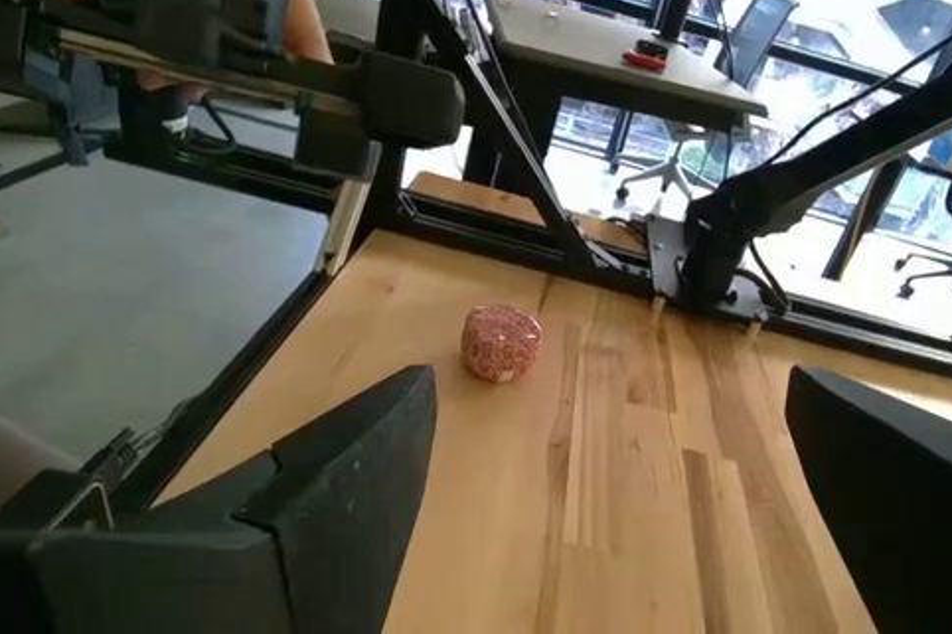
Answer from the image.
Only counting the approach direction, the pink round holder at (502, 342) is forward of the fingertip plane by 0.348 m.
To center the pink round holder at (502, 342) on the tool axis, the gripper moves 0.058 m to the left and 0.163 m down.
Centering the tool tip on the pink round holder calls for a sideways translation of 0.058 m to the left.
